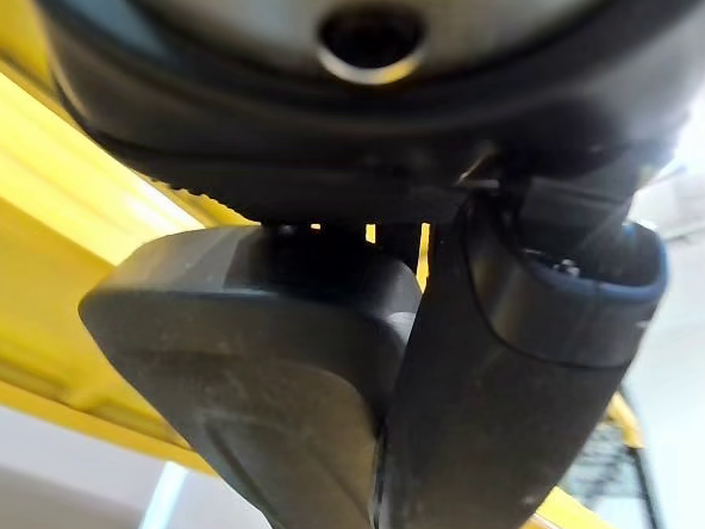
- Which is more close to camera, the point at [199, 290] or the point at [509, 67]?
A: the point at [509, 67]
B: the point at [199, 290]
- A
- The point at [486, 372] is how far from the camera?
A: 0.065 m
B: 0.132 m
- A
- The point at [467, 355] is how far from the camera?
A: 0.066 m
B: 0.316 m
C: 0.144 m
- A
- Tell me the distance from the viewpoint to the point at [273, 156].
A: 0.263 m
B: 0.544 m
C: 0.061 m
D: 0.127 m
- C
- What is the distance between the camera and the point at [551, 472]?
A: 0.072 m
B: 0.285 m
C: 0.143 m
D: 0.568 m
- A
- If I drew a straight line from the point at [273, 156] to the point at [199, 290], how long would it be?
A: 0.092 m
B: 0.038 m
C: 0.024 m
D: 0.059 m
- B
